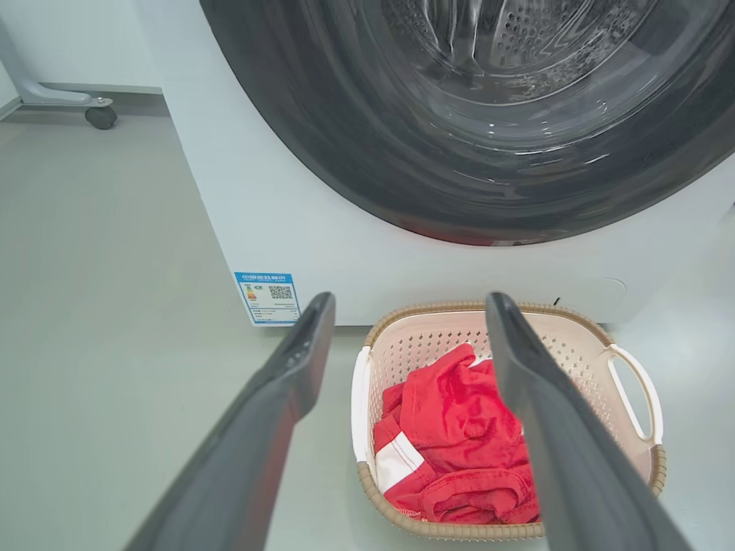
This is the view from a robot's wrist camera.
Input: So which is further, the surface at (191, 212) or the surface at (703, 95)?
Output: Farther: the surface at (191, 212)
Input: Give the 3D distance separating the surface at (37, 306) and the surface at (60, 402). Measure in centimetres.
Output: Somewhere around 18.9 cm.
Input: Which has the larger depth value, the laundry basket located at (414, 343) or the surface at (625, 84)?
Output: The laundry basket located at (414, 343), it's more distant.
